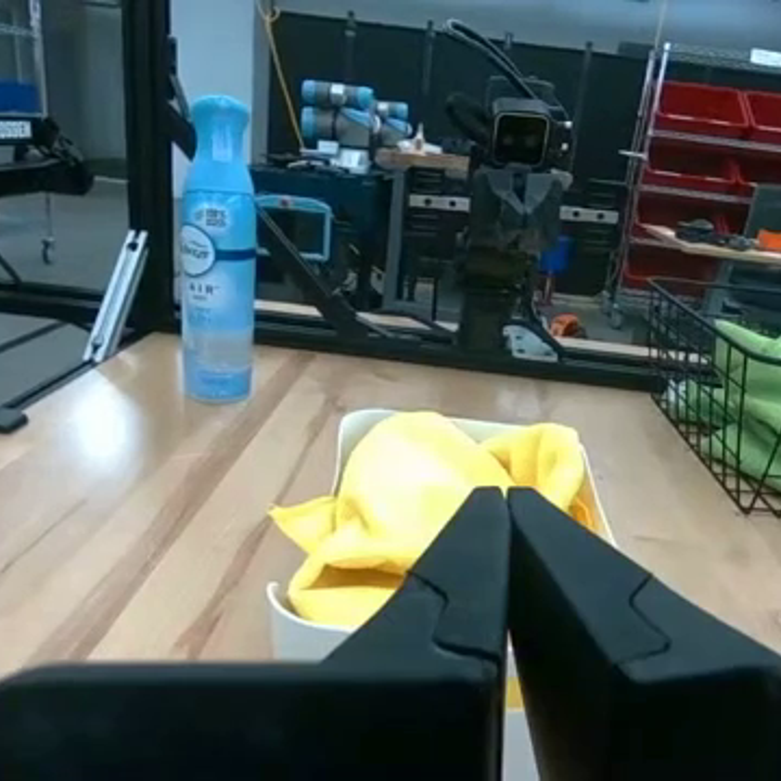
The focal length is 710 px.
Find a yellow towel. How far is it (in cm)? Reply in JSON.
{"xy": [363, 530], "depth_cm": 30.8}
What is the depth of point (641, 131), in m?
3.834
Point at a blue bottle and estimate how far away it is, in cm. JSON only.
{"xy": [213, 235], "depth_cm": 54.5}
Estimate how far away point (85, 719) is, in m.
0.036
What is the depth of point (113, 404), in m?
0.574
